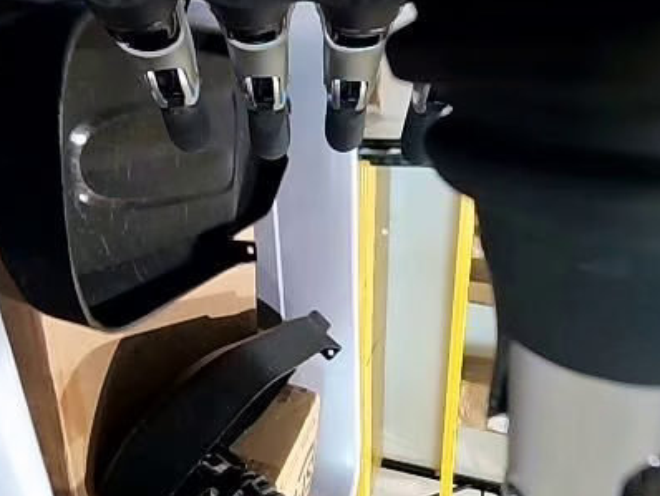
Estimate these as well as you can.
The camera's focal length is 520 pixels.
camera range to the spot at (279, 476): 390 mm
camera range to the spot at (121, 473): 300 mm
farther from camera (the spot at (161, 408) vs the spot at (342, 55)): The spot at (161, 408)
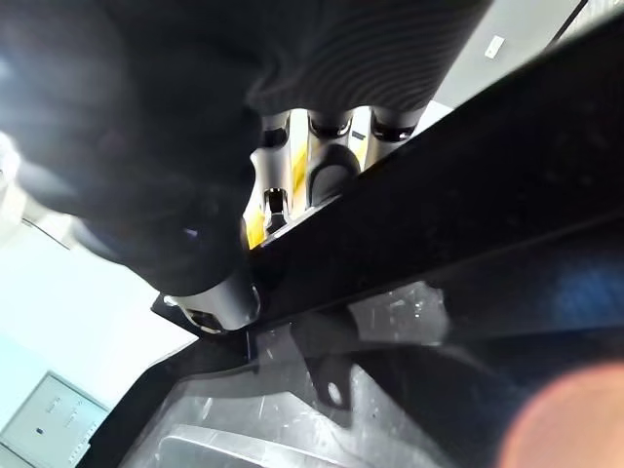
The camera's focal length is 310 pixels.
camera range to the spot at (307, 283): 108 mm
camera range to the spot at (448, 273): 80 mm
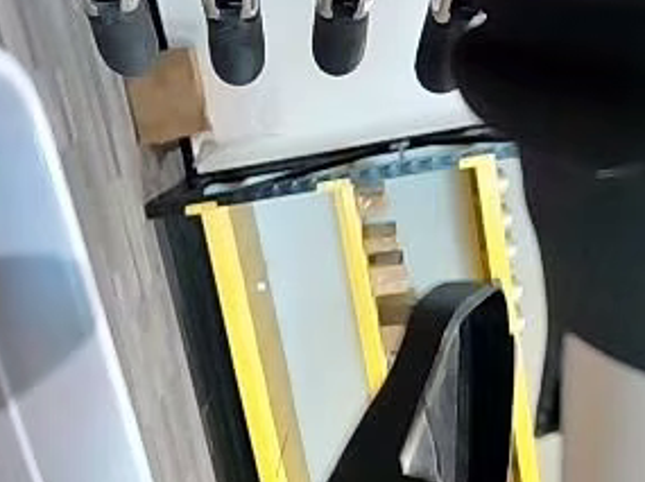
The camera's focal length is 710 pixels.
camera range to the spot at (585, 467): 77 mm
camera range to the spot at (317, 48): 194 mm
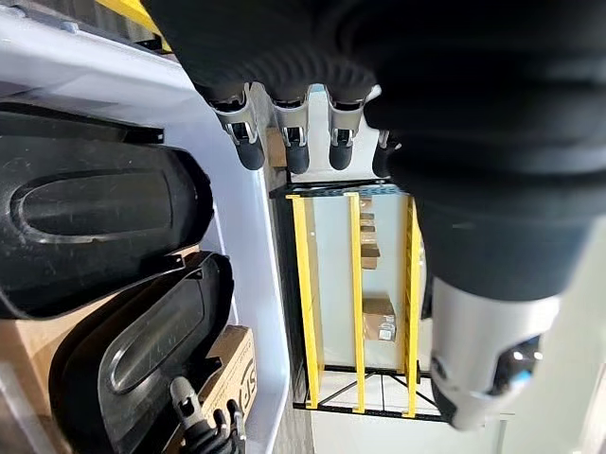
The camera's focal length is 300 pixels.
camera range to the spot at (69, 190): 303 mm
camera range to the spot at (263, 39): 68 mm
